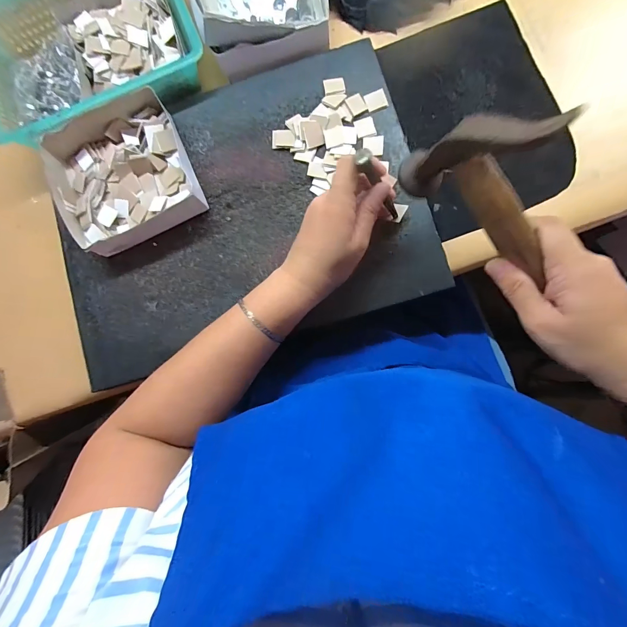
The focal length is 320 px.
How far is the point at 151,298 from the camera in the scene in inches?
13.81

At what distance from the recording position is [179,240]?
0.36m

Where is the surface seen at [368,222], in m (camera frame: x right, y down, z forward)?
(0.048, -0.081, 0.287)

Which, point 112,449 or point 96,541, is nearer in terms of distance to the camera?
point 96,541

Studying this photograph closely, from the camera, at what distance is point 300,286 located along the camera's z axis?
293 millimetres

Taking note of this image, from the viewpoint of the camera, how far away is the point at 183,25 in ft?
1.13

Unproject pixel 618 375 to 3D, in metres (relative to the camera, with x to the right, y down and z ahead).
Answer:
(0.201, 0.041, 0.213)

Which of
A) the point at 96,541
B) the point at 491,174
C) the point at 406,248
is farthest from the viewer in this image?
the point at 406,248

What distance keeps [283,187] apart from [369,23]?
0.743ft

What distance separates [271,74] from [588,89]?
35.3 centimetres

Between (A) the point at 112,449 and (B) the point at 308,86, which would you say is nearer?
(A) the point at 112,449

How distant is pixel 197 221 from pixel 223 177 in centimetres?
5.7

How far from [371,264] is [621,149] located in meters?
0.30

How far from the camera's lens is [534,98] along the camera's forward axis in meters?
0.36

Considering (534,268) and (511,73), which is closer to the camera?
(534,268)

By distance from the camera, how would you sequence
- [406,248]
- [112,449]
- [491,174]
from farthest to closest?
[406,248] > [112,449] > [491,174]

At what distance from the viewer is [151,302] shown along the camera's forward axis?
35.0 cm

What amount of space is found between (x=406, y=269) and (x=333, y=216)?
0.365 feet

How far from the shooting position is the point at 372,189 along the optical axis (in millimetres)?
285

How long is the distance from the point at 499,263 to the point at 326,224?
141 mm

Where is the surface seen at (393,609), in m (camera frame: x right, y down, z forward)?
(0.031, 0.116, 0.126)

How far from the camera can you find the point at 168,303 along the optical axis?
352mm

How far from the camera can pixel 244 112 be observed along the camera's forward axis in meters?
0.36
